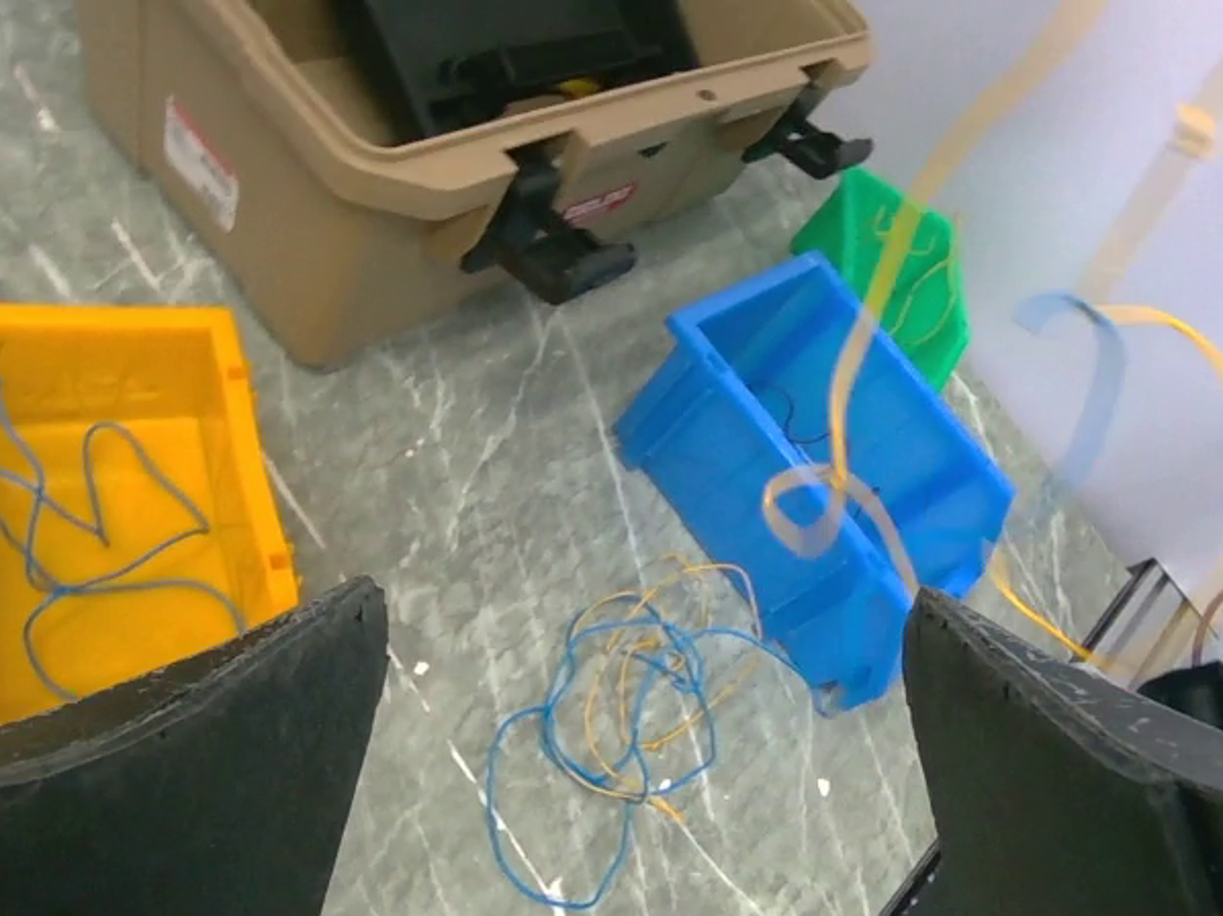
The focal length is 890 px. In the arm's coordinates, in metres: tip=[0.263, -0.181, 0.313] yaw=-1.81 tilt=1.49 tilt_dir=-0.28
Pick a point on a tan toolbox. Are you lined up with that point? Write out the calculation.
Tan toolbox: pixel (342, 219)
Where the gripper would land if lowered straight down: (320, 885)
Error right in the image ≈ -0.070 m, after correcting for the viewing angle (in raw pixels, the point is right of the landing spot)
Error up in the image ≈ 0.235 m
Image right, in the arm's axes = (cos(yaw), sin(yaw)) = (cos(-1.81), sin(-1.81)) = (-0.237, -0.972)
Image up, in the arm's axes = (-sin(yaw), cos(yaw)) = (0.972, -0.237)
Move = error right × image right + error up × image up = -0.070 × (-0.237, -0.972) + 0.235 × (0.972, -0.237) = (0.245, 0.012) m
Goal = tip + move = (0.263, -0.181) + (0.245, 0.012) = (0.508, -0.169) m
Distance to move = √(0.245² + 0.012²) = 0.245 m
Lined up (within 0.02 m)? 0.245 ≥ 0.02, so no
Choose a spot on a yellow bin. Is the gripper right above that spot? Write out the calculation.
Yellow bin: pixel (144, 369)
Where the gripper would land if lowered straight down: (320, 885)
Error right in the image ≈ -0.129 m
Error up in the image ≈ 0.192 m
Image right, in the arm's axes = (cos(yaw), sin(yaw)) = (cos(-1.81), sin(-1.81)) = (-0.237, -0.972)
Image up, in the arm's axes = (-sin(yaw), cos(yaw)) = (0.972, -0.237)
Move = error right × image right + error up × image up = -0.129 × (-0.237, -0.972) + 0.192 × (0.972, -0.237) = (0.217, 0.080) m
Goal = tip + move = (0.263, -0.181) + (0.217, 0.080) = (0.480, -0.101) m
Distance to move = √(0.217² + 0.080²) = 0.231 m
Lined up (within 0.02 m)? 0.231 ≥ 0.02, so no
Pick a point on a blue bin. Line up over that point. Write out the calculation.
Blue bin: pixel (722, 424)
Where the gripper would land if lowered straight down: (320, 885)
Error right in the image ≈ 0.145 m
Error up in the image ≈ 0.241 m
Image right, in the arm's axes = (cos(yaw), sin(yaw)) = (cos(-1.81), sin(-1.81)) = (-0.237, -0.972)
Image up, in the arm's axes = (-sin(yaw), cos(yaw)) = (0.972, -0.237)
Move = error right × image right + error up × image up = 0.145 × (-0.237, -0.972) + 0.241 × (0.972, -0.237) = (0.200, -0.198) m
Goal = tip + move = (0.263, -0.181) + (0.200, -0.198) = (0.463, -0.379) m
Distance to move = √(0.200² + (-0.198)²) = 0.281 m
Lined up already (within 0.02 m)? 0.281 ≥ 0.02, so no
